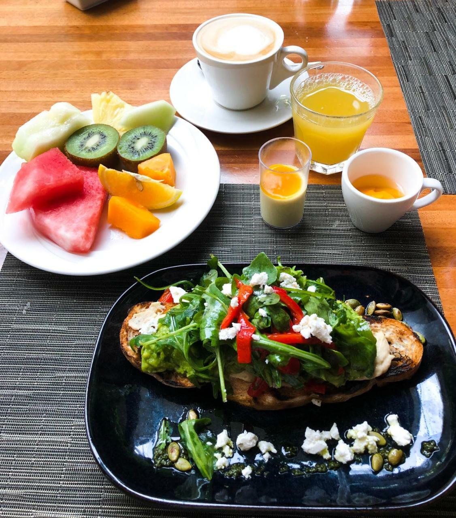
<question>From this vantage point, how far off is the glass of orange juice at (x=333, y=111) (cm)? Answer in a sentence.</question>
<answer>The estimated depth of the glass of orange juice at (x=333, y=111) from the camera is 56 cm.</answer>
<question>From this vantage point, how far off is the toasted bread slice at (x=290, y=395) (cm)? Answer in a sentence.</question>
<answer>The estimated depth of the toasted bread slice at (x=290, y=395) from the camera is 43 cm.</answer>
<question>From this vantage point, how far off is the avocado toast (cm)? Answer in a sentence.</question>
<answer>The estimated depth of the avocado toast from the camera is 41 cm.</answer>
